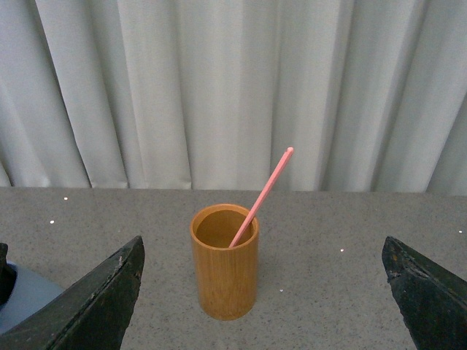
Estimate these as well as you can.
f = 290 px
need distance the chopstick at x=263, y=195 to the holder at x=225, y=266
Roughly 91 mm.
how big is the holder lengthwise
Roughly 149 mm.
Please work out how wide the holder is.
Roughly 76 mm.
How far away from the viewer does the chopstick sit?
Roughly 340 mm.
